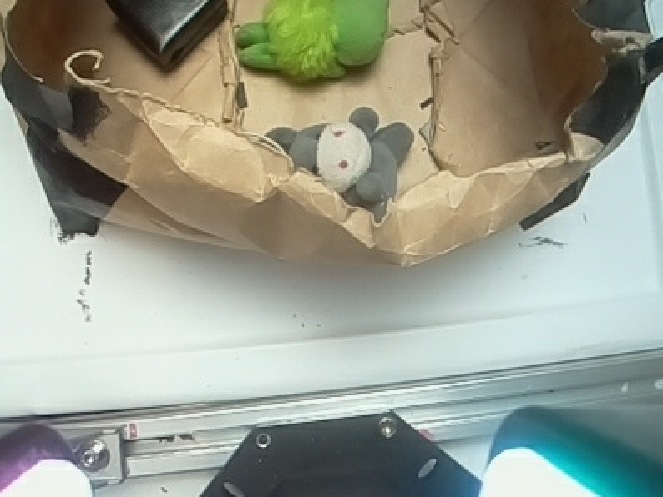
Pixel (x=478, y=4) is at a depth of 30 centimeters.
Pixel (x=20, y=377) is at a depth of 26 centimeters.
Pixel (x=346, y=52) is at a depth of 27 centimeters.
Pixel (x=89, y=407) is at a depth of 27 centimeters.
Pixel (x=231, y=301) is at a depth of 28 centimeters.
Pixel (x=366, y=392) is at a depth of 28 centimeters.
